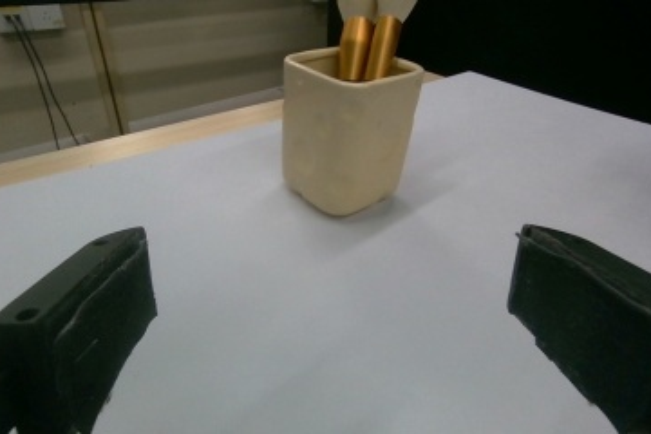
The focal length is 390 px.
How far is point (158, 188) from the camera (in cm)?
33.6
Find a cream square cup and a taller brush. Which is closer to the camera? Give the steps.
Cream square cup: pixel (348, 120), depth ≈ 25.6 cm
Taller brush: pixel (351, 42), depth ≈ 29.4 cm
Compare the depths: 25.6 < 29.4
Closer to the camera: cream square cup
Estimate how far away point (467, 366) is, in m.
0.21
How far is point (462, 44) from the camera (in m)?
1.07
